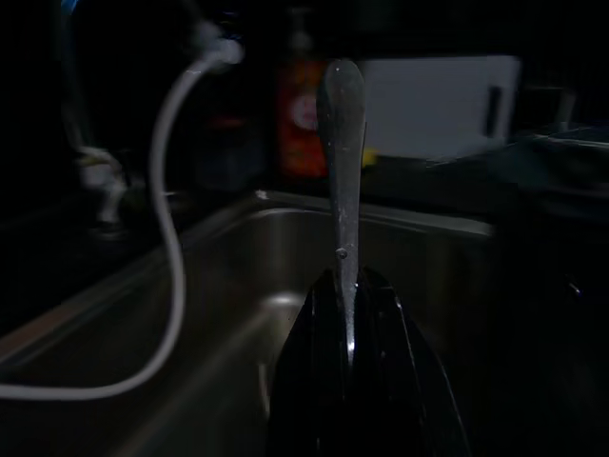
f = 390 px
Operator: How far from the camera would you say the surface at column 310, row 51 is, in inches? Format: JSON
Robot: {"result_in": 24.3}
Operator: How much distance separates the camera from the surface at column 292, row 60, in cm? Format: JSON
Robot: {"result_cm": 59.8}
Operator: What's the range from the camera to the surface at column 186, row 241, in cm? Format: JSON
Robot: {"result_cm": 51.1}
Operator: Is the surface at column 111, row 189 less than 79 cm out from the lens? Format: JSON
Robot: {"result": true}
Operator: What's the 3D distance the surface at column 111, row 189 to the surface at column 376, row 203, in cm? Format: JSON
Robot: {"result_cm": 37.1}
